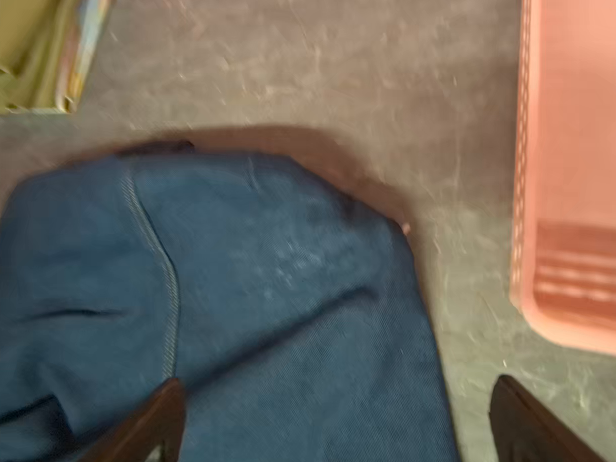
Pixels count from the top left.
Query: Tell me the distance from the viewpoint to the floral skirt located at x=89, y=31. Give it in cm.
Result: 45.5
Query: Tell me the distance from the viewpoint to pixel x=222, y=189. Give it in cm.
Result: 27.1
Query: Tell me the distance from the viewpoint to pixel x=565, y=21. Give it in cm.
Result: 24.7
